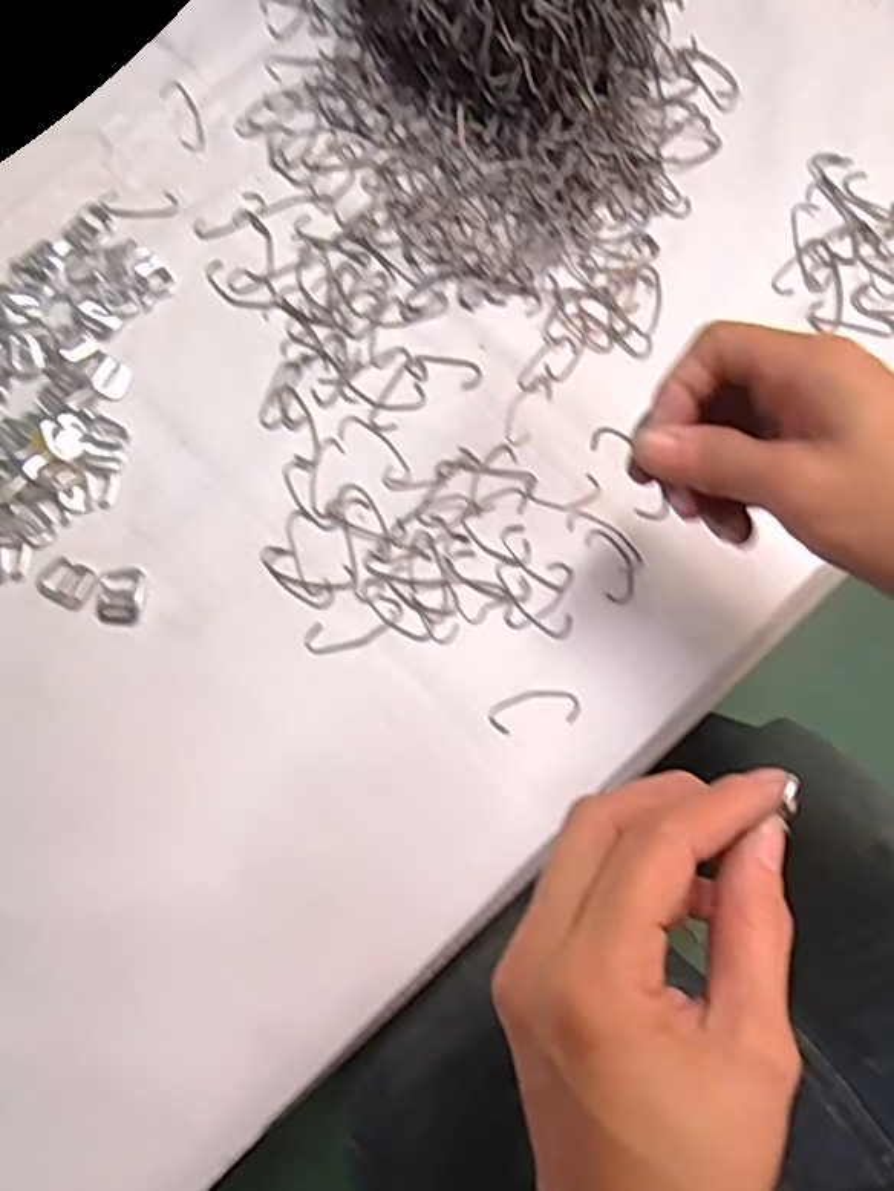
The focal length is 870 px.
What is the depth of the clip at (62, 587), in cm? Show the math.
Endpoints: (41, 570), (92, 596)
Physical size ≈ 2.4 cm
Size in pixels = √((92 - 41)² + (596 - 570)²) = 57 px
Depth = focal length · physical size / size in pixels = 870 · 2.4 / 57 = 36.6 cm
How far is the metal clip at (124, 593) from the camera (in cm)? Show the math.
Endpoints: (121, 568), (121, 627)
Physical size ≈ 2.5 cm
Size in pixels = 627 - 568 = 59 px
Depth = focal length · physical size / size in pixels = 870 · 2.5 / 59 = 36.9 cm
